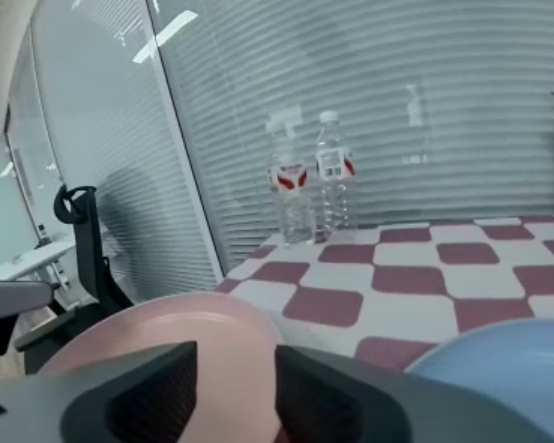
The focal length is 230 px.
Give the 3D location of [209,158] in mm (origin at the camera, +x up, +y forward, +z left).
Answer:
(168, 566, 173)

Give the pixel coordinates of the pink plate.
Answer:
(161, 338)

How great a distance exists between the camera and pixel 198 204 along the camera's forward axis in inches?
23.73

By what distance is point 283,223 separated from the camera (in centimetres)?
41.0

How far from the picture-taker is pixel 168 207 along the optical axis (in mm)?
692

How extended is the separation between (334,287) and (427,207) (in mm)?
284

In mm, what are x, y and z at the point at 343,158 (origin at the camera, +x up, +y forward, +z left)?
(103, 367, -109)

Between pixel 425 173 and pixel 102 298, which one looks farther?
pixel 102 298

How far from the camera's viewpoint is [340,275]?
30.0cm

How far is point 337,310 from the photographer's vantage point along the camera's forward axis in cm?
23.4

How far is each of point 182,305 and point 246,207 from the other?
359 millimetres

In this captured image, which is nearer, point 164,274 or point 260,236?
point 260,236

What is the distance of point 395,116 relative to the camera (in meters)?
0.39

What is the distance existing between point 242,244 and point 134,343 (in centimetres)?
42.2

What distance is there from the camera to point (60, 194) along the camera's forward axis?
26.35 inches

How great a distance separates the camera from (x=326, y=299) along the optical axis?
0.26m

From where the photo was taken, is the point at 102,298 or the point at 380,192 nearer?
the point at 380,192

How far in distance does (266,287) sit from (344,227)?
0.616ft
